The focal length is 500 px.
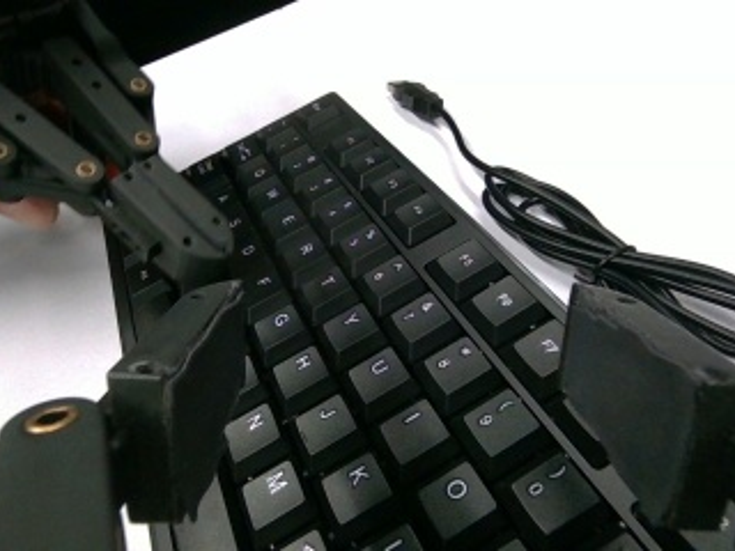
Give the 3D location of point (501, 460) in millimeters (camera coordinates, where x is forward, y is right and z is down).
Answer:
(116, 31, 43)

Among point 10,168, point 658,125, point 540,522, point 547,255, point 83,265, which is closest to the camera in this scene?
point 540,522

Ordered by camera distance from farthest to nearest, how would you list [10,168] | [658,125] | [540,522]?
[658,125], [10,168], [540,522]

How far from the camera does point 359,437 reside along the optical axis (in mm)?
129

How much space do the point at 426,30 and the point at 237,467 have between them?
0.914ft

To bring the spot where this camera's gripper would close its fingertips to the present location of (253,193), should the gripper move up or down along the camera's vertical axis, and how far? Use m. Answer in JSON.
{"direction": "up", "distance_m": 0.040}

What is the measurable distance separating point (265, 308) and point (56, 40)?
0.112 metres

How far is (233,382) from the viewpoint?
8.8cm

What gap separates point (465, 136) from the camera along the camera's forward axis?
0.233 m

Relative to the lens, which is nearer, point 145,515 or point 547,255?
point 145,515

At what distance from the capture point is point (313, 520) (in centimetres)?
11.9

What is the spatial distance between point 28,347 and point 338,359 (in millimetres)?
146

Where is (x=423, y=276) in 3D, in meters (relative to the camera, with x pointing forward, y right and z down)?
(0.160, 0.018, 0.000)

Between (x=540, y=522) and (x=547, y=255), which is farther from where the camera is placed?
(x=547, y=255)

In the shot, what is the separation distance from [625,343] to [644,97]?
0.616 feet

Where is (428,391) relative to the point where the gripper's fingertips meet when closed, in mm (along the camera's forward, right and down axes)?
(24, 11, 25)

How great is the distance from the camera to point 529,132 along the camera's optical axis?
0.737ft

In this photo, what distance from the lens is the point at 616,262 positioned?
155 millimetres

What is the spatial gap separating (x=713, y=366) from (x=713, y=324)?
3.48 inches

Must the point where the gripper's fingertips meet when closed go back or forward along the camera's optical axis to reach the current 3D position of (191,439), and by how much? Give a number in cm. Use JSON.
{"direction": "back", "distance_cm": 4.1}

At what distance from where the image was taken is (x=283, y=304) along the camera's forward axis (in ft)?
0.540

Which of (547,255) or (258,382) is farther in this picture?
(547,255)

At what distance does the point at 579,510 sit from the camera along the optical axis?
10.6cm

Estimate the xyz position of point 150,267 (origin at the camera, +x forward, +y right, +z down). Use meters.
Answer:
(0.194, -0.085, -0.003)

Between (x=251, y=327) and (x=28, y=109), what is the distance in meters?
0.094

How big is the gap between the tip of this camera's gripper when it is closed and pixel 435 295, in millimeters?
42

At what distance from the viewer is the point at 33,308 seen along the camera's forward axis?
0.220 metres
